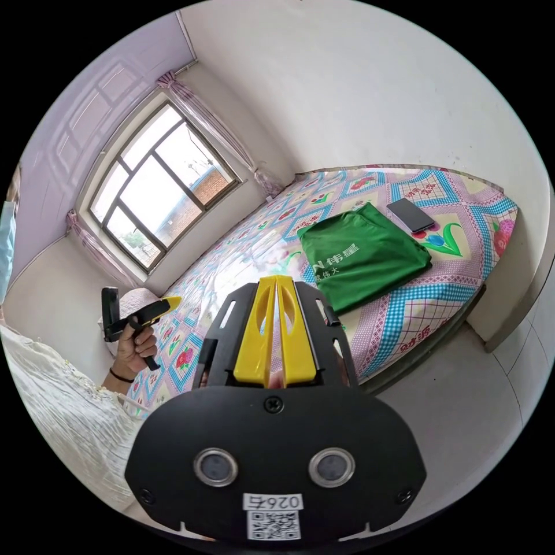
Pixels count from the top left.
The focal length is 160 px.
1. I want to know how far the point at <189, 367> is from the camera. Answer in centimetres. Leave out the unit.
64.6
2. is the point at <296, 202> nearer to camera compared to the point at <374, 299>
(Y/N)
N.
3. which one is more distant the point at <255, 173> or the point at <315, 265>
point at <255, 173>
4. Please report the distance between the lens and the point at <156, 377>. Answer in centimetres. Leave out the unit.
76.6
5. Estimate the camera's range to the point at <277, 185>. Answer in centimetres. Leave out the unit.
206.3
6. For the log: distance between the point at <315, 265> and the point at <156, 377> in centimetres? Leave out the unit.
116.8
